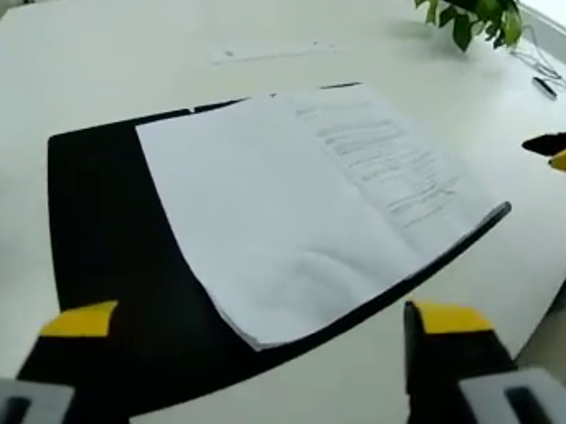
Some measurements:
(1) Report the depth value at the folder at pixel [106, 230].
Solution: 27.9 cm
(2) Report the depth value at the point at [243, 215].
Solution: 31.6 cm
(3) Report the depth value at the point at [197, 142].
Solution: 37.4 cm
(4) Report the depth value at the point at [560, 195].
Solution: 43.2 cm
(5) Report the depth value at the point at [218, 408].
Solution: 20.5 cm
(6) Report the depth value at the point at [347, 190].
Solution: 35.3 cm
